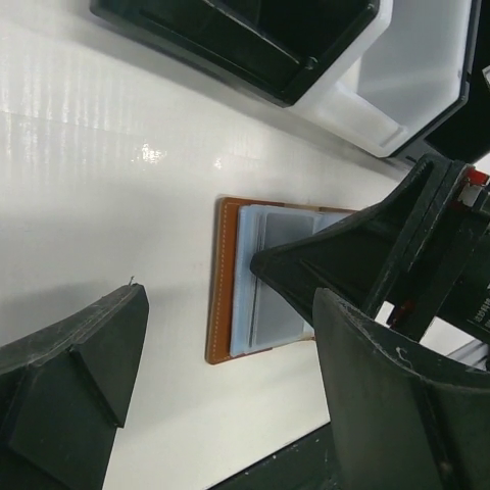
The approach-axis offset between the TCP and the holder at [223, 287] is 5.5 cm.
